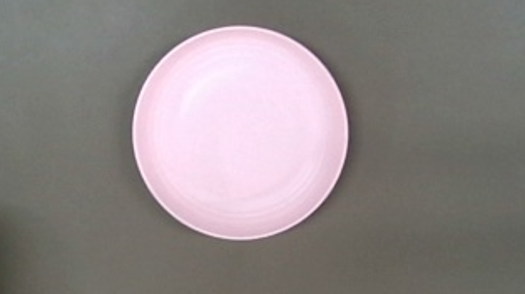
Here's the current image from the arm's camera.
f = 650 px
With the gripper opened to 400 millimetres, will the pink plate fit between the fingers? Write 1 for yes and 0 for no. 1
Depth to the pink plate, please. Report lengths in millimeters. Approximately 611 millimetres
